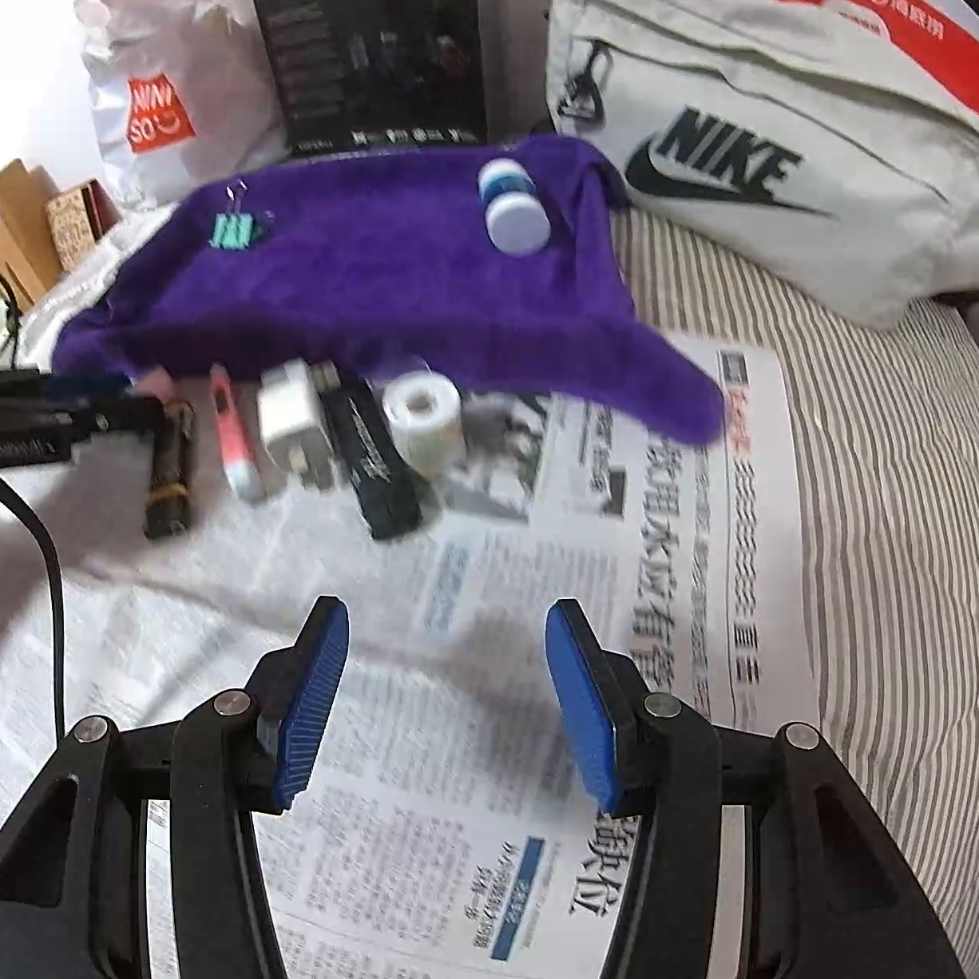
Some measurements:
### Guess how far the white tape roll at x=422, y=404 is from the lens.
Roughly 0.191 metres.

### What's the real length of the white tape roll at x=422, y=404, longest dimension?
Roughly 0.040 metres.

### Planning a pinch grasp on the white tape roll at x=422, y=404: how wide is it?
Roughly 0.026 metres.

